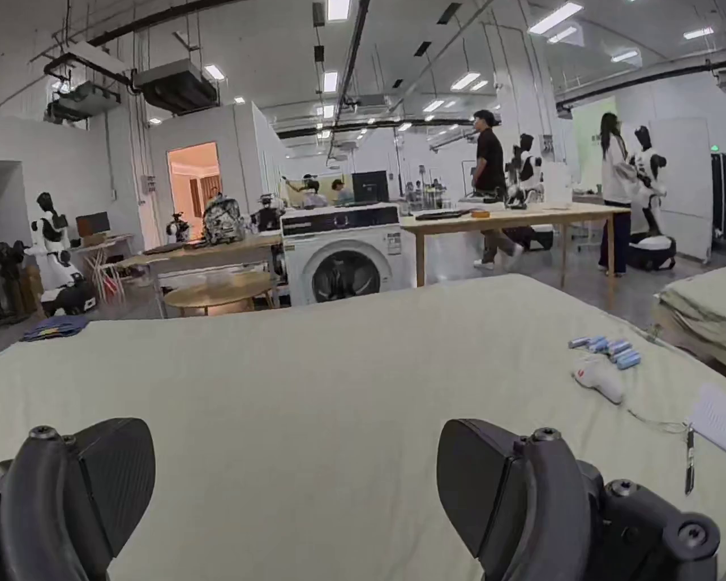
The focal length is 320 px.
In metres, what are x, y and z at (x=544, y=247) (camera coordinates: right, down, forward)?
(2.519, -0.542, 4.017)

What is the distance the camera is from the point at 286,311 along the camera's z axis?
105.8 cm

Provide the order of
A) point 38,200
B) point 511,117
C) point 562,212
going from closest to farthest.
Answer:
point 562,212
point 38,200
point 511,117

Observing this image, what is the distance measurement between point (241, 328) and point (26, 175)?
5266mm

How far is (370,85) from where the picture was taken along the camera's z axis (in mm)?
8211

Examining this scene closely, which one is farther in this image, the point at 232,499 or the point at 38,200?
the point at 38,200

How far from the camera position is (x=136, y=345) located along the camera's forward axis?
802 mm

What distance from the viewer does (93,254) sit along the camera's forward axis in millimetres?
3704

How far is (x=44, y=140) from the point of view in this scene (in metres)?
3.027

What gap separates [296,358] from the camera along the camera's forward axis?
0.741 metres

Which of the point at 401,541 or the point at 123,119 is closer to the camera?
the point at 401,541

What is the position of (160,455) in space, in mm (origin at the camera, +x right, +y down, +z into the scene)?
(-314, 281, 410)

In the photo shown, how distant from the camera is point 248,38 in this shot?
19.397 ft

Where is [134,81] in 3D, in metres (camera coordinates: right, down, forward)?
(-3.662, -3.562, 3.653)

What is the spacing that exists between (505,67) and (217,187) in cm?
673.9

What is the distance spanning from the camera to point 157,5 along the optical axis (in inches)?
130.67

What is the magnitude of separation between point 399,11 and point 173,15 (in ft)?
18.035

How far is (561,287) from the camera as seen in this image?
263.0cm

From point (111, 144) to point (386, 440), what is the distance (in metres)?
7.009

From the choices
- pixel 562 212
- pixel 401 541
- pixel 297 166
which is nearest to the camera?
pixel 401 541

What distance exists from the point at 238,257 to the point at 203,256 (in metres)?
0.195

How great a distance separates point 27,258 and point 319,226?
15.873 ft

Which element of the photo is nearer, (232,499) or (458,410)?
(232,499)
